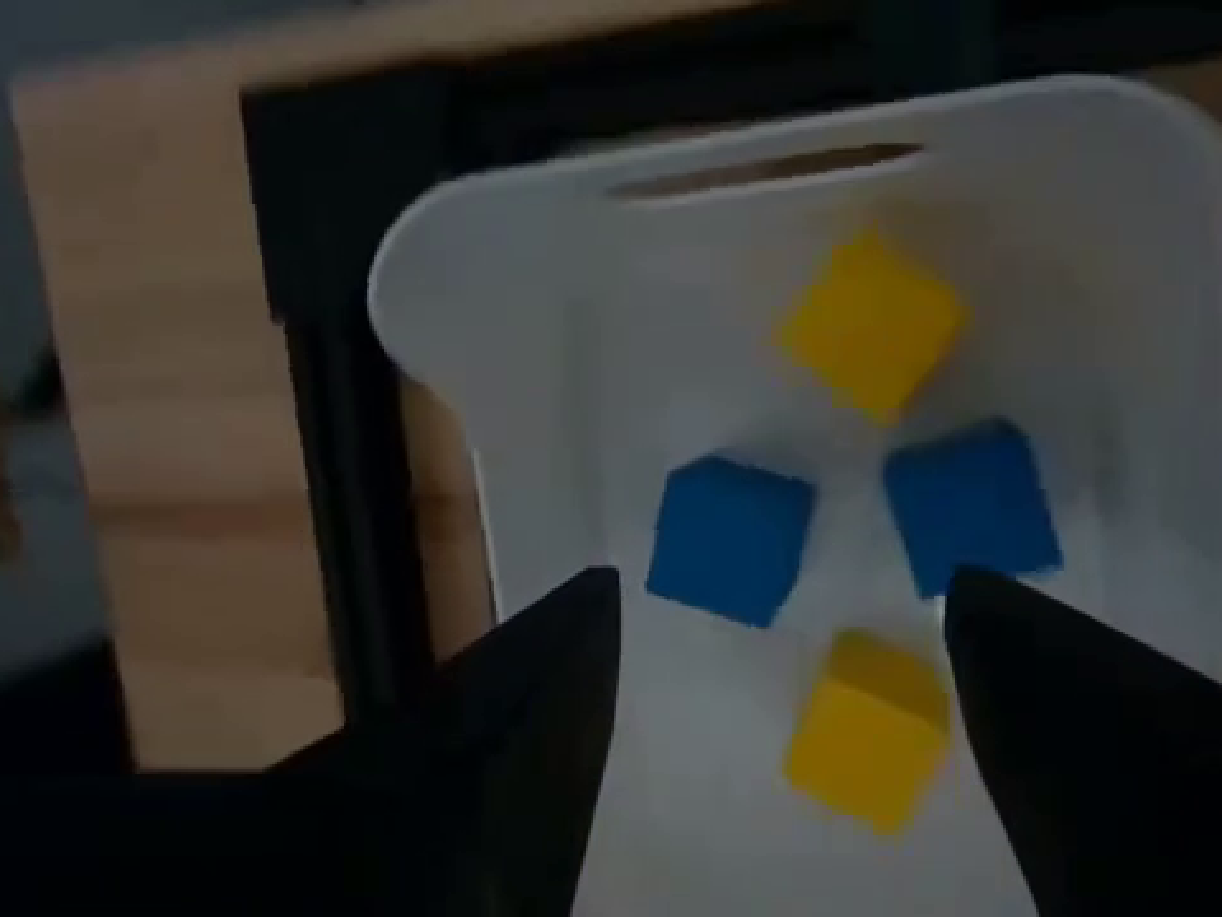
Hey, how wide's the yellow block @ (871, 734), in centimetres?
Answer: ~3.1 centimetres
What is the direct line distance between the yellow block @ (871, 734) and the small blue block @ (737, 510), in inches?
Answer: ~2.3 inches
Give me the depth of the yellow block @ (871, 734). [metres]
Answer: ~0.186 metres
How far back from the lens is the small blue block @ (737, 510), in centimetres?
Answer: ~19.3 centimetres
